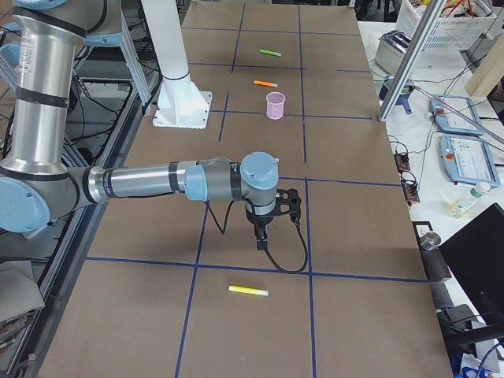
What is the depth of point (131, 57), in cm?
124.2
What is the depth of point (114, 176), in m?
0.72
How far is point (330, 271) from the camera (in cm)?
101.2
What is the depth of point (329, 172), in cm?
126.2
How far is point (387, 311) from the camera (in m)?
0.94
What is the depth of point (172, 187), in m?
0.72
